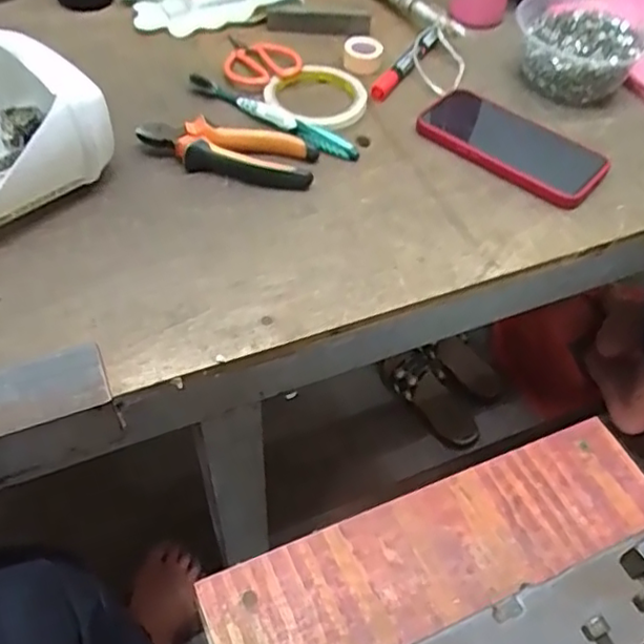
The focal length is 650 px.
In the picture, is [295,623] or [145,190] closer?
[295,623]

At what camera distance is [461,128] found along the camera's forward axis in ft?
2.732

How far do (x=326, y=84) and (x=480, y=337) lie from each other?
735 mm

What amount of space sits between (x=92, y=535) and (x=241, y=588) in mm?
852

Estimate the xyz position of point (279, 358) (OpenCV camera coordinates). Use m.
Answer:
(-0.030, 0.026, 0.465)

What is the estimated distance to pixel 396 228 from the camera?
52.7 centimetres

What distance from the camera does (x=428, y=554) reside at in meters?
0.401

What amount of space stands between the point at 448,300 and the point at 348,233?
0.096 metres

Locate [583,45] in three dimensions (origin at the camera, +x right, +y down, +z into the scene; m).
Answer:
(0.257, -0.271, 0.644)

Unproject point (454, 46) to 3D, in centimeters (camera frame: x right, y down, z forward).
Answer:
(13.9, -29.0, 69.3)

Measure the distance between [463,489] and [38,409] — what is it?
0.273 m

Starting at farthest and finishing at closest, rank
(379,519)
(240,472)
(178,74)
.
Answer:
1. (178,74)
2. (240,472)
3. (379,519)

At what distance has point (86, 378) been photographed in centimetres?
41.4

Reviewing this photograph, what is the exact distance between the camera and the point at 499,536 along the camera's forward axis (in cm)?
41.0

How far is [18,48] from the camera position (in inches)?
22.05

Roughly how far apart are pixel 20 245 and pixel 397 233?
0.289 m

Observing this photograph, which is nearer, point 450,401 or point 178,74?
point 178,74

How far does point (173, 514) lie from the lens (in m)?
1.176

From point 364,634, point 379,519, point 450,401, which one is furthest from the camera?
point 450,401

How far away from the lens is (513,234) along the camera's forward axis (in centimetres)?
53.1

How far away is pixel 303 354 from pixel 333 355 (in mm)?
28

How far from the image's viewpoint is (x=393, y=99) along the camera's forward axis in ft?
2.116

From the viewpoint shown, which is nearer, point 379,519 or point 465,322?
point 379,519
